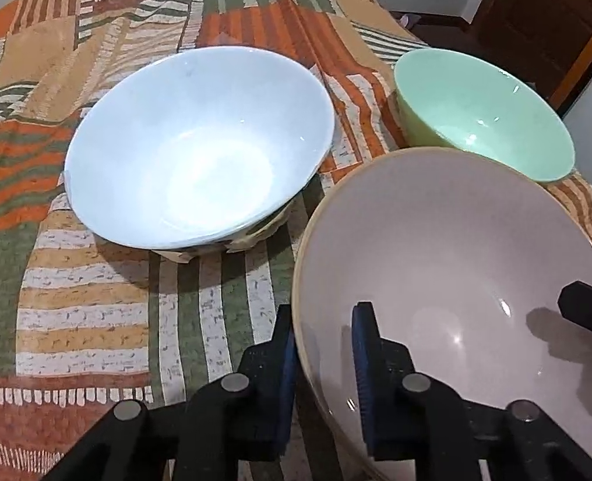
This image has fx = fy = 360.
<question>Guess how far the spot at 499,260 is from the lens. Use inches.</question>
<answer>6.4</answer>
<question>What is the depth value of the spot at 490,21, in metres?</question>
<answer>1.577</answer>
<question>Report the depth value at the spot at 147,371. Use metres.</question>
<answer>0.150</answer>
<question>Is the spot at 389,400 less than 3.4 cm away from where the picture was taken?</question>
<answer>no</answer>
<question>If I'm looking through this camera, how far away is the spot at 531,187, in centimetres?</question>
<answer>15.1</answer>
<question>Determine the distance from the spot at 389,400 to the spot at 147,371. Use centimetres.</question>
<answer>12.1</answer>
